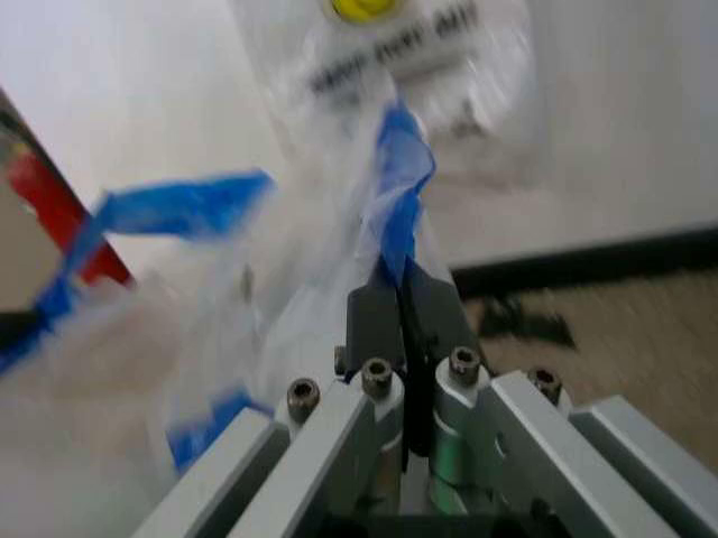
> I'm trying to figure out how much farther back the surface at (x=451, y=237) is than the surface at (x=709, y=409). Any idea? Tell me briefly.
Roughly 181 mm.
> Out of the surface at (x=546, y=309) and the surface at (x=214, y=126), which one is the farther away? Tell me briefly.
It's the surface at (x=214, y=126).
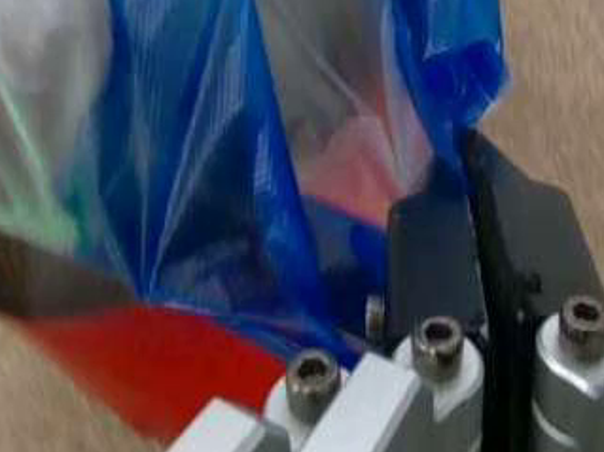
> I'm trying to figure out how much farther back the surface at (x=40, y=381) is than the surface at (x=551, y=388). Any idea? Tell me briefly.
Roughly 303 mm.
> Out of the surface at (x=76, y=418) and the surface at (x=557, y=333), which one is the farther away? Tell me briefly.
It's the surface at (x=76, y=418).
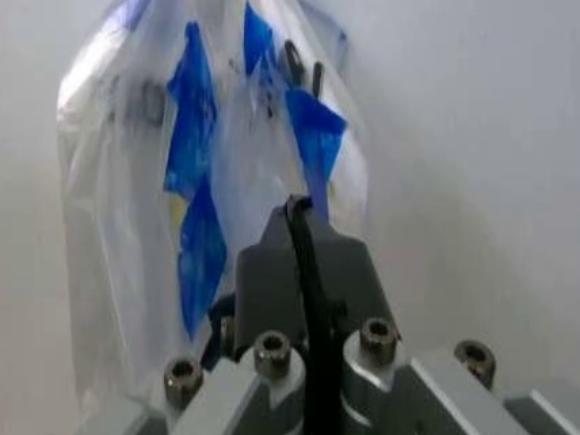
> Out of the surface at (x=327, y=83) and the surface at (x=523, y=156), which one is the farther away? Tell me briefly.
It's the surface at (x=523, y=156).
